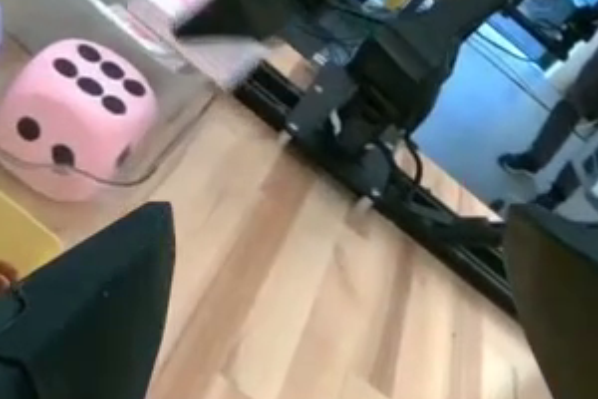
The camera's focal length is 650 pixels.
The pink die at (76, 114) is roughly 83 millimetres across.
